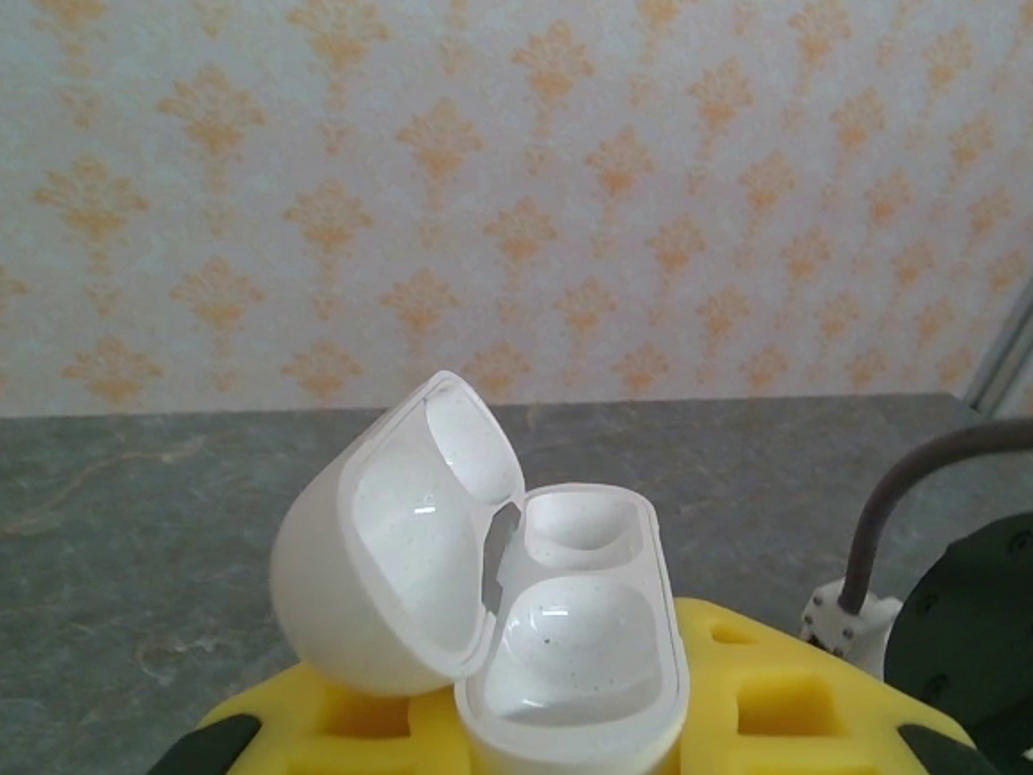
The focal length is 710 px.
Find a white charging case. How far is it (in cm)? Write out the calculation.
Position in the image: (424, 576)
Edges: (334, 462), (672, 745)
Size in pixels = √((672 − 334)² + (745 − 462)²) = 441 px
Actual size ≈ 3.9 cm
Depth = focal length × actual size / size in pixels = 710 × 3.9 / 441 = 6.3 cm
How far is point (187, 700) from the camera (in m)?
0.345
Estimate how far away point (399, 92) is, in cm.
46.9
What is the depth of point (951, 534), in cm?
60.1
